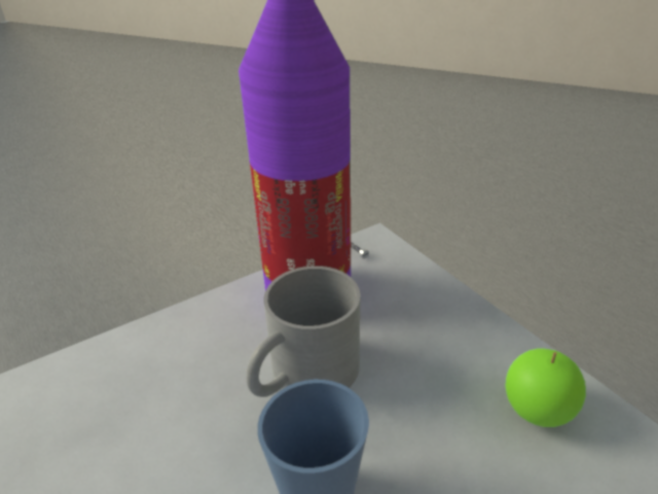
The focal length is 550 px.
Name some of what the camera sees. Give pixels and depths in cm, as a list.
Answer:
- mug (308, 344): 42.4 cm
- cup (314, 437): 39.5 cm

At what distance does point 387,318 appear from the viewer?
0.54 metres

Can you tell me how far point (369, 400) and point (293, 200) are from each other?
7.05 inches

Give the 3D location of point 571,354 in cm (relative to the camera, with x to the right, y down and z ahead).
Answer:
(59.8, 26.6, 132.2)

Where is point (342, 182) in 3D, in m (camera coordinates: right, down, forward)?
(0.012, -0.055, 0.475)

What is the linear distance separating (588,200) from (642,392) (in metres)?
0.89

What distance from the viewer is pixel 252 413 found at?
45.5 centimetres

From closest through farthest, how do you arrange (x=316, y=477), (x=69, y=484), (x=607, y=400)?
(x=316, y=477), (x=69, y=484), (x=607, y=400)

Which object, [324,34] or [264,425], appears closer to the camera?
[264,425]

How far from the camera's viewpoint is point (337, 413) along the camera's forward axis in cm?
37.8

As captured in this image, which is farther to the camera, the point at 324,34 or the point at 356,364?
the point at 356,364

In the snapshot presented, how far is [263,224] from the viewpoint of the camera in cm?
49.6

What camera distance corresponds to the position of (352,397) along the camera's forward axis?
362 mm

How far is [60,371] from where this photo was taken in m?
0.50

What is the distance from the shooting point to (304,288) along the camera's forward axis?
19.17 inches

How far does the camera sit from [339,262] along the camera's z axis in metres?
0.52

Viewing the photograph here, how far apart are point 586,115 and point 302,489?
8.738 feet

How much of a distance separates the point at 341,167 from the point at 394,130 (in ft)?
6.74
